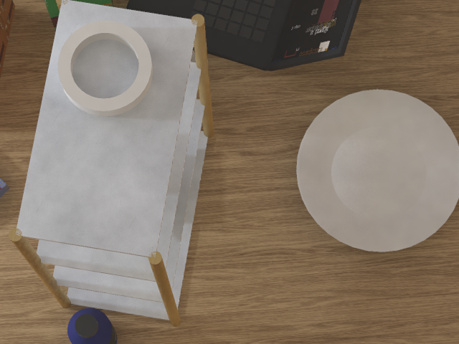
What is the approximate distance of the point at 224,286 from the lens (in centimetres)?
237.8

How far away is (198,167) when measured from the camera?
7.908 feet

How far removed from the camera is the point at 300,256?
2386 mm

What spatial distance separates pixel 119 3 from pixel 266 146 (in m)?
0.30

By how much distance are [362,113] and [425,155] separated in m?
0.11

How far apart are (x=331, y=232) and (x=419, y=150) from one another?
0.18 meters

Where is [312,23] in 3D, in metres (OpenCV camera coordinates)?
(0.116, -0.208, 2.358)

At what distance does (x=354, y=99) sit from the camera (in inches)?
95.05

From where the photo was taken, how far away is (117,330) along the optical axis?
2.37m

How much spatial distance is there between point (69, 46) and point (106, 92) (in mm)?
66

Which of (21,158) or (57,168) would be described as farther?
(21,158)

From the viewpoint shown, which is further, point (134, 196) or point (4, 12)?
point (4, 12)

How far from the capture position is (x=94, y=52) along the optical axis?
1.91 meters

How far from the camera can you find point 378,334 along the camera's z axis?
2.36 metres

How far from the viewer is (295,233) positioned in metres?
2.39

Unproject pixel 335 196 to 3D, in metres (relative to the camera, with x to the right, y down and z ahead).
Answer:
(0.150, 0.035, 2.399)

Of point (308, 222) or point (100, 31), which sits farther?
point (308, 222)
